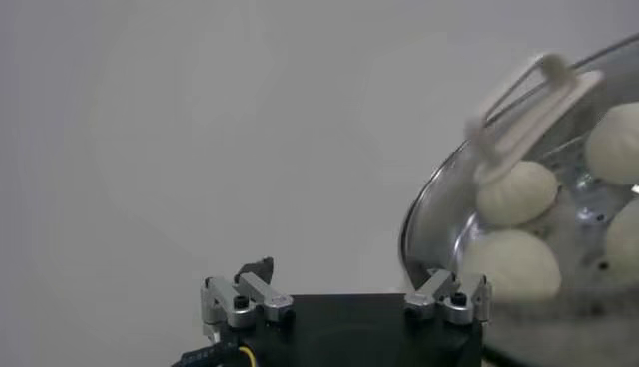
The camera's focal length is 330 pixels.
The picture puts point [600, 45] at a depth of 59.9 cm.
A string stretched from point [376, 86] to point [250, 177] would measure 27.7 cm.
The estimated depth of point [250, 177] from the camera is 58.6 cm.
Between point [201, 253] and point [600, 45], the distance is 82.7 cm.
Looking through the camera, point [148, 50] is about 55.2 cm away.
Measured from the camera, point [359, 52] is 57.1 cm away.
